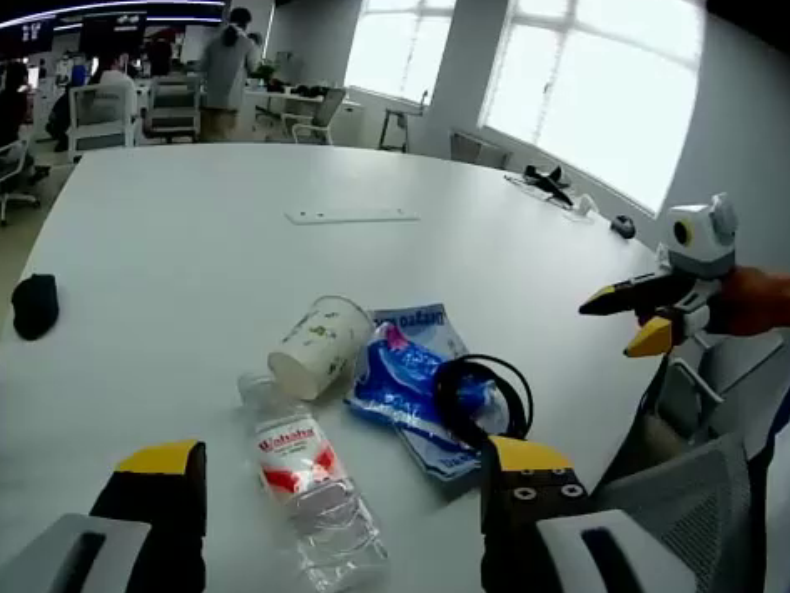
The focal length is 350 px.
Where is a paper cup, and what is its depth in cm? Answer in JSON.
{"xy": [321, 346], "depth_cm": 28.2}
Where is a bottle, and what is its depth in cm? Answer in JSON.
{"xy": [339, 547], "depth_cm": 19.2}
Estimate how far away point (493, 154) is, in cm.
246.1
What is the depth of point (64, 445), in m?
0.193
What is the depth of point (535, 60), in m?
2.209
